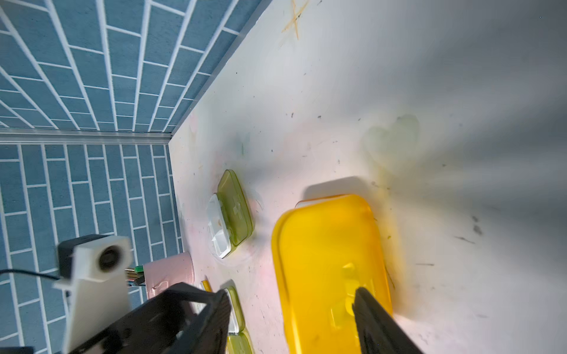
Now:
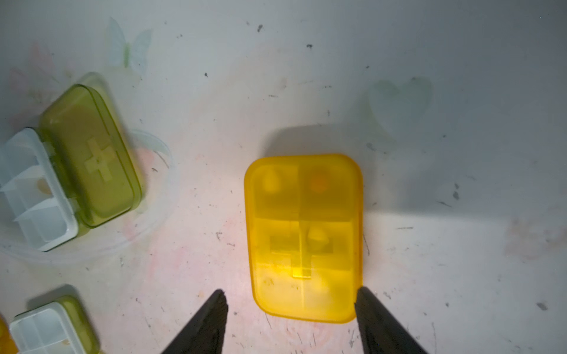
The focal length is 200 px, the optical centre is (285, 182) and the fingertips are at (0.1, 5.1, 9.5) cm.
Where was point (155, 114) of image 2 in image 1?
[254, 178]
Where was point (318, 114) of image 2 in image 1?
[332, 163]
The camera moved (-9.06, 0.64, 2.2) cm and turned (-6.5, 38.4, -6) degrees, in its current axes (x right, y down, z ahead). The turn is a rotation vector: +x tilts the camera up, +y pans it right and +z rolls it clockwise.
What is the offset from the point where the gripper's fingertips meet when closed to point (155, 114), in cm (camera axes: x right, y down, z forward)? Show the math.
Same point in image 1: (254, 178)
Lens distortion: small
With the camera's turn undone = (254, 178) rotated by (6.5, -38.4, 6) degrees = (70, 133)
Parallax in x = 70 - 155 = -85 px
Pixels from centre = 70 - 285 = -215 px
Depth = (focal length × move right - pixels from centre × move ahead) / parallax = (200 × (-9.06) - (-215) × 2.2) / (-85) = (-1812 - (-473)) / (-85) = -1339 / (-85) = 15.8 cm
Right of the camera ≈ -10.3 cm
Down from the camera ≈ -5.1 cm
Offset = (right, down, depth) - fingertips = (-10.3, -5.1, 15.8) - (0.1, 5.1, 9.5) = (-10.4, -10.2, 6.3) cm
Would the fingertips close on that exact spot? no
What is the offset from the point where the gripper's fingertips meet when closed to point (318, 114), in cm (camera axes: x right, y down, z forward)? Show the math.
Same point in image 1: (332, 163)
Lens distortion: small
With the camera's turn undone = (332, 163) rotated by (6.5, -38.4, 6) degrees = (194, 134)
Parallax in x = 194 - 318 = -124 px
Pixels from centre = 194 - 285 = -91 px
Depth = (focal length × move right - pixels from centre × move ahead) / parallax = (200 × (-9.06) - (-91) × 2.2) / (-124) = (-1812 - (-200.2)) / (-124) = -1611.8 / (-124) = 13.0 cm
Right of the camera ≈ 2.1 cm
Down from the camera ≈ -4.2 cm
Offset = (right, down, depth) - fingertips = (2.1, -4.2, 13.0) - (0.1, 5.1, 9.5) = (2.0, -9.3, 3.5) cm
Would the fingertips close on that exact spot? no
